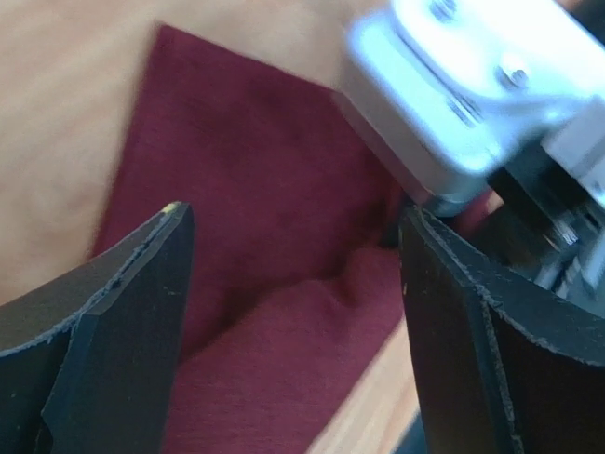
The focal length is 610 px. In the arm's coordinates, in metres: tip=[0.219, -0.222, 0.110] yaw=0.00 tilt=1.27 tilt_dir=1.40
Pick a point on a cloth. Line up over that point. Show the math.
Cloth: at (247, 149)
Where the gripper would land: (166, 274)
Offset right in the picture ≈ 0.031 m
Offset up in the picture ≈ 0.057 m
Picture right, in the arm's axes = (cos(yaw), sin(yaw)) = (cos(0.00), sin(0.00)) = (1.000, 0.000)
Picture up, in the arm's axes = (-sin(yaw), cos(yaw)) = (0.000, 1.000)
Move = offset right × picture right + offset up × picture up = 0.031 × (1.000, 0.000) + 0.057 × (0.000, 1.000) = (0.031, 0.057) m
Target = tip + move = (0.219, -0.222) + (0.031, 0.057) = (0.250, -0.165) m
Length of the move = √(0.031² + 0.057²) = 0.065 m
Lined up to begin with (within 0.02 m)? 0.065 ≥ 0.02, so no
